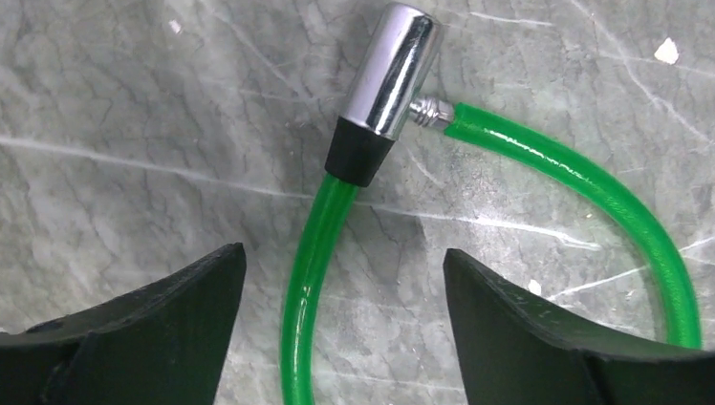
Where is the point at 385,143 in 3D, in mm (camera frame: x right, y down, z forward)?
(9, -19, 133)

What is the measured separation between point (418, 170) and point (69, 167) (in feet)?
0.413

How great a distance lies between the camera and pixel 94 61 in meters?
0.138

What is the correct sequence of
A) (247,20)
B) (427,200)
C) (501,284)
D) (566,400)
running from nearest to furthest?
1. (566,400)
2. (501,284)
3. (247,20)
4. (427,200)

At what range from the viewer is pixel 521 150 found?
0.496 feet

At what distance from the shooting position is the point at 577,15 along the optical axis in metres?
0.151

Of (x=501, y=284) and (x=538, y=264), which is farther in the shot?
(x=538, y=264)

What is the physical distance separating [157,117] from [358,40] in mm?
76

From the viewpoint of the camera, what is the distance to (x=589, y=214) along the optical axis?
17.1cm

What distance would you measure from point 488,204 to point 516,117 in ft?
0.116

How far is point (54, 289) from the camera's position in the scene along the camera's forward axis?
155 mm

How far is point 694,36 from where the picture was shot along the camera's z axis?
157 mm

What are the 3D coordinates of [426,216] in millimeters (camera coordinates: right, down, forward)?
(28, 6, 163)

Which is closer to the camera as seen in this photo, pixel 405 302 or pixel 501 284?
pixel 501 284

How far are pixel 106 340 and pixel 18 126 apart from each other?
0.372 feet

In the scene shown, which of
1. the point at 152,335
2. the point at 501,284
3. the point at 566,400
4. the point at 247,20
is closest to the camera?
the point at 566,400

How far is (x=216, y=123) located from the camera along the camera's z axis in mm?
147

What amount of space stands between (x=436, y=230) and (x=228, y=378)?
0.348ft

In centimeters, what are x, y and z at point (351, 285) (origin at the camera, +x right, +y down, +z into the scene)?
(-0.2, 3.4, 16.7)

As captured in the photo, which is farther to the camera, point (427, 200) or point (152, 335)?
point (427, 200)

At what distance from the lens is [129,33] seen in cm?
13.8

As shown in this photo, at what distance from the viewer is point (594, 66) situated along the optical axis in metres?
0.156

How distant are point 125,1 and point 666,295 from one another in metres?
0.239
